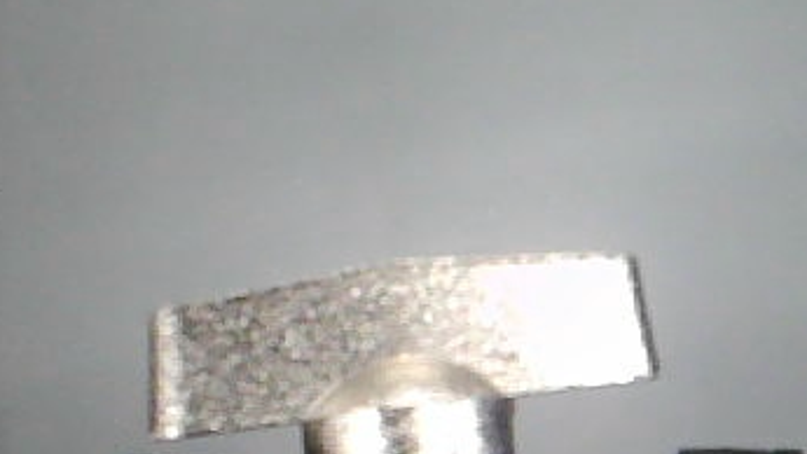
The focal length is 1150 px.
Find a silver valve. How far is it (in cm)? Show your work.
Position in the image: (401, 361)
Edge pixels: (152, 408), (648, 342)
Span in pixels = √((648 - 152)² + (408 - 342)²) = 500 px
Real span ≈ 6.7 cm
Depth = focal length × real span / span in pixels = 1150 × 6.7 / 500 = 15.4 cm
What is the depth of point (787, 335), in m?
1.277
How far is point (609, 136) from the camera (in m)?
1.392
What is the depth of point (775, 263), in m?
1.316
